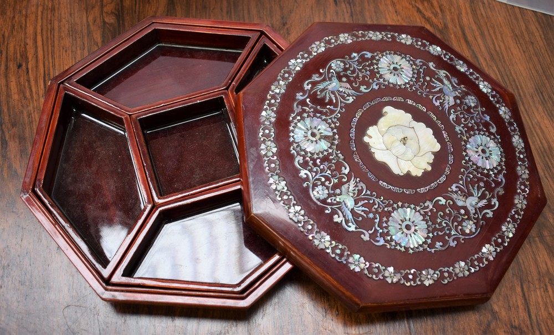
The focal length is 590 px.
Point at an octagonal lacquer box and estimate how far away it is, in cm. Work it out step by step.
Pixel: (386, 167)
Endpoints: (265, 74), (511, 260)
Span in the image = sqrt((511 - 265)**2 + (260 - 74)**2) = 308 px
True span ~ 28.3 cm
Distance from the camera = focal length * true span / span in the image = 590 * 28.3 / 308 = 54.2 cm
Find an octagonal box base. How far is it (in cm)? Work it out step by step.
Pixel: (154, 165)
Endpoints: (154, 19), (157, 300)
Span in the image = sqrt((157 - 154)**2 + (300 - 19)**2) = 281 px
True span ~ 27.2 cm
Distance from the camera = focal length * true span / span in the image = 590 * 27.2 / 281 = 57.1 cm
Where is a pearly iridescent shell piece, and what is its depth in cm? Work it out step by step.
Pixel: (401, 143)
Endpoints: (376, 124), (431, 163)
Span in the image = sqrt((431 - 376)**2 + (163 - 124)**2) = 67 px
True span ~ 6.3 cm
Distance from the camera = focal length * true span / span in the image = 590 * 6.3 / 67 = 55.5 cm
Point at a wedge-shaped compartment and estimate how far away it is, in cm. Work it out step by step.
Pixel: (92, 180)
Endpoints: (74, 95), (109, 273)
Span in the image = sqrt((109 - 74)**2 + (273 - 95)**2) = 181 px
True span ~ 17.3 cm
Distance from the camera = focal length * true span / span in the image = 590 * 17.3 / 181 = 56.4 cm
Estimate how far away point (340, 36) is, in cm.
59.6
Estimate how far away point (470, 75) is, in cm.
61.3
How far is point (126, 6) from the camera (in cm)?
69.5
